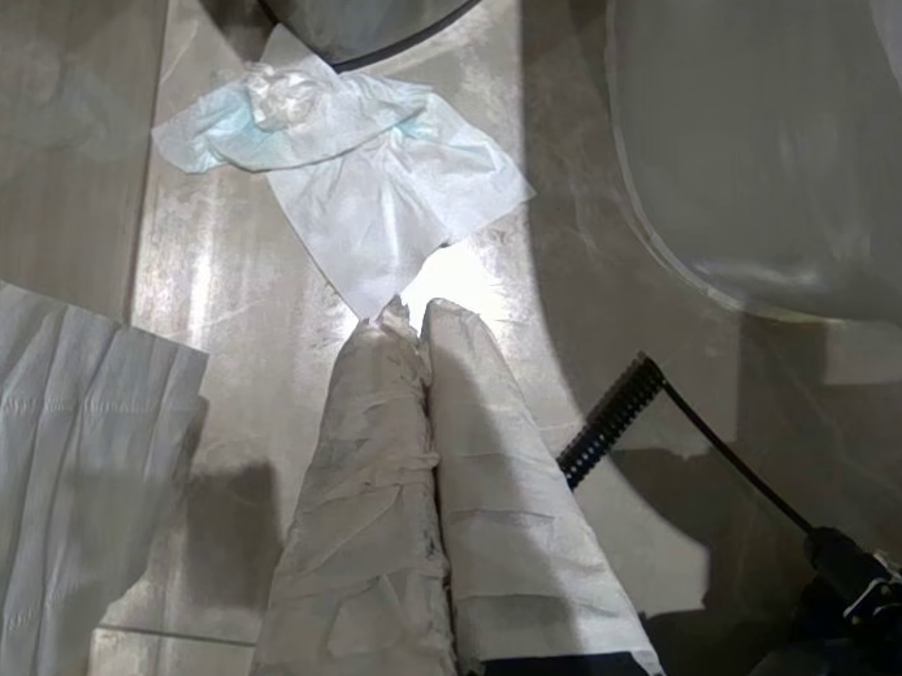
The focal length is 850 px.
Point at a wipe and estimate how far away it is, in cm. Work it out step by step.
Pixel: (389, 176)
Endpoints: (293, 225), (407, 83)
Apparent size = √((407 - 293)² + (225 - 83)²) = 182 px
True size ≈ 13.5 cm
Distance = focal length × true size / apparent size = 850 × 13.5 / 182 = 63.0 cm
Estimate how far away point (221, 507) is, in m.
0.616
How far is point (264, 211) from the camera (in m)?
0.636
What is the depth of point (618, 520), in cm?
62.3
